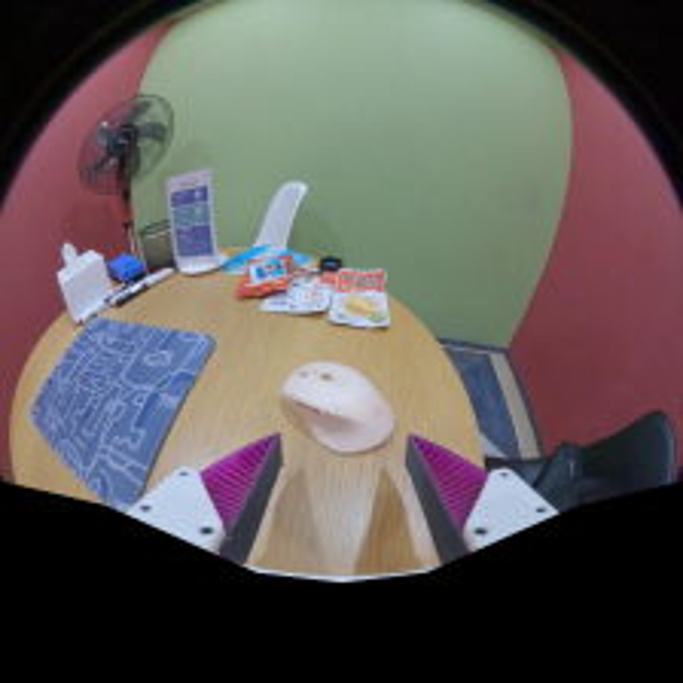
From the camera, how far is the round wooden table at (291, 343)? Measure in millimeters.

Somewhere near 327 mm.

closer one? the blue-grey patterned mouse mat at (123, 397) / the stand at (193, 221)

The blue-grey patterned mouse mat is in front.

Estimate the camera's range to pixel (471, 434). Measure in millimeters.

243 mm from the camera.

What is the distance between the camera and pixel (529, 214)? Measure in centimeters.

Close to 95.3 cm.

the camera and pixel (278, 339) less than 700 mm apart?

Yes

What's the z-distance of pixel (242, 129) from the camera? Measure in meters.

Depth: 0.844 m.

